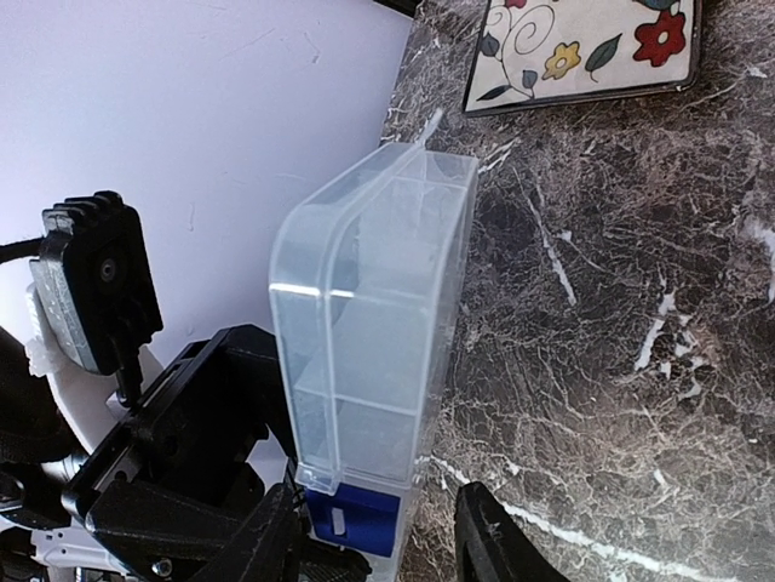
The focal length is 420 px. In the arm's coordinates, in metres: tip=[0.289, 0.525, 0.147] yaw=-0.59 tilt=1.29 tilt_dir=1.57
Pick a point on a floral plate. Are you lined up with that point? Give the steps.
Floral plate: pixel (545, 51)
Going straight down, the gripper lands at: (643, 471)
Error right in the image ≈ 0.028 m (as if seen from straight overhead; perspective puts the point's pixel left of the landing spot)
Error up in the image ≈ 0.265 m
Image right, in the arm's axes = (cos(yaw), sin(yaw)) = (cos(-0.59), sin(-0.59)) = (0.831, -0.556)
Image up, in the arm's axes = (-sin(yaw), cos(yaw)) = (0.556, 0.831)
Move = error right · image right + error up · image up = 0.028 · (0.831, -0.556) + 0.265 · (0.556, 0.831) = (0.171, 0.205) m
Target = tip + move = (0.289, 0.525) + (0.171, 0.205) = (0.460, 0.730) m
Length of the move = √(0.171² + 0.205²) = 0.267 m
Lined up (within 0.02 m)? 0.267 ≥ 0.02, so no
